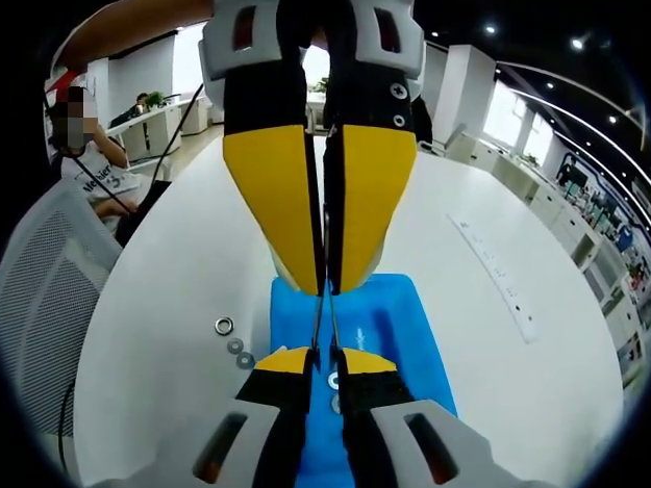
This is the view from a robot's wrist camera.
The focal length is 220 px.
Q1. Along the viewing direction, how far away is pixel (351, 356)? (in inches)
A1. 3.5 inches.

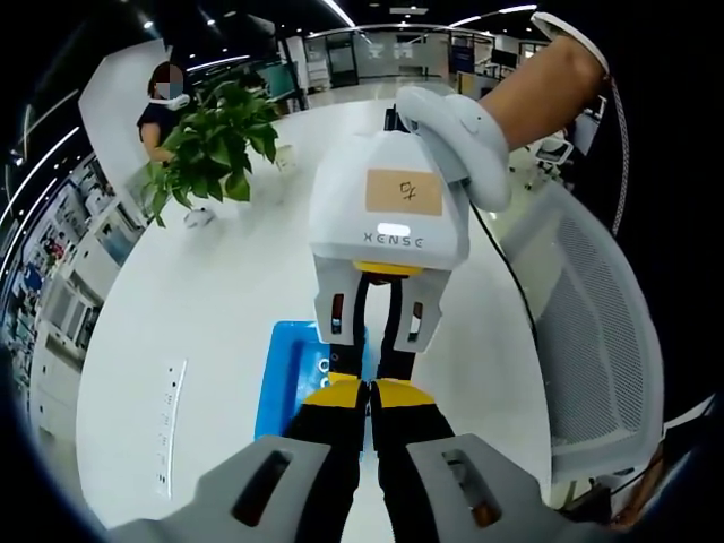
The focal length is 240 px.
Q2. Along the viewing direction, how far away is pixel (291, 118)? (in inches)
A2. 48.3 inches.

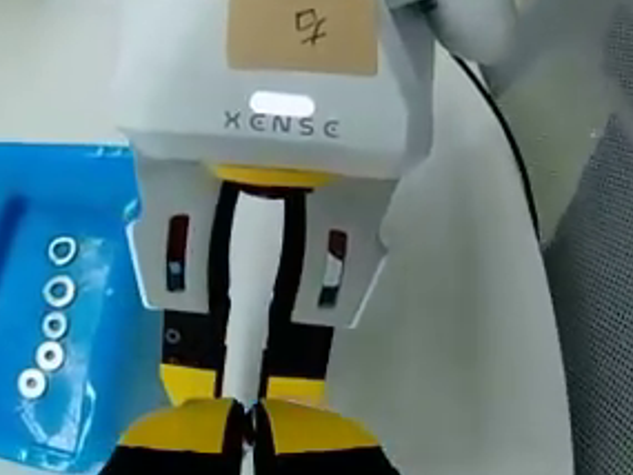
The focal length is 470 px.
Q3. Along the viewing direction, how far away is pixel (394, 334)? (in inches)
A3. 10.1 inches.

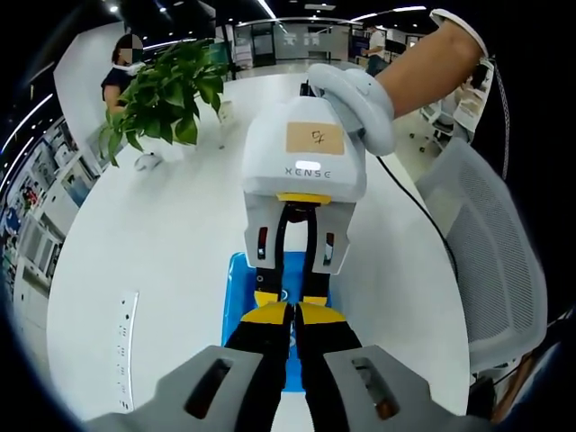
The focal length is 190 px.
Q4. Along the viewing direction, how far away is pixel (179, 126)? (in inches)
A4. 14.1 inches.

